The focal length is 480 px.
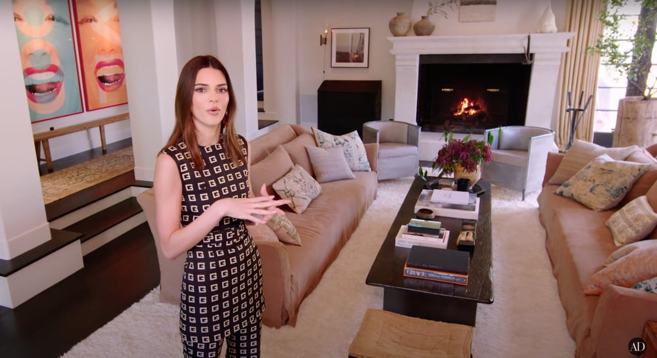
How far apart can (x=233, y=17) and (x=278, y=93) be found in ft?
7.03

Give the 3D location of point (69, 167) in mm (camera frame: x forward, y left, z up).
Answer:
(5340, 2856, 124)

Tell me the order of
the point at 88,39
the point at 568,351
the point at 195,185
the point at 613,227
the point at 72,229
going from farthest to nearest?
the point at 88,39 → the point at 72,229 → the point at 613,227 → the point at 568,351 → the point at 195,185

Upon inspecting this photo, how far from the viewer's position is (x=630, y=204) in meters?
3.24

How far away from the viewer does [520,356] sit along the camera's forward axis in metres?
2.60

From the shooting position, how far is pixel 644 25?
6016 millimetres

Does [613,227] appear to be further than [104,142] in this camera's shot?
No

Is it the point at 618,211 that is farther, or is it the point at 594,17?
the point at 594,17

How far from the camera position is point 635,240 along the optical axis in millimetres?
2994

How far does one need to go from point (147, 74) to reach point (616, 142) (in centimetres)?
554

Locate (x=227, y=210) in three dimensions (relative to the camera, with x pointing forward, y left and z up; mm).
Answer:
(1430, 298, -94)

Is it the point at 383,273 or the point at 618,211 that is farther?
the point at 618,211

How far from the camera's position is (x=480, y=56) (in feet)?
20.9

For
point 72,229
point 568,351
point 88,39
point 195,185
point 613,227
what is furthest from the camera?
point 88,39

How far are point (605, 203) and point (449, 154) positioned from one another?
1.21 metres

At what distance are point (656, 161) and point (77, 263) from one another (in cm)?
446

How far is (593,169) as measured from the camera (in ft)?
12.8

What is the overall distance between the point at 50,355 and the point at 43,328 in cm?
32

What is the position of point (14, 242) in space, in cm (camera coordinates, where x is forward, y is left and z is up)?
(314, 204, -41)

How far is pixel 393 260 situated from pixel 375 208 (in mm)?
1958

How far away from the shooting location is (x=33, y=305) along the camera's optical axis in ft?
10.1

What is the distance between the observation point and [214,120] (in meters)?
1.54

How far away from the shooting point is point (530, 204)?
4887 mm
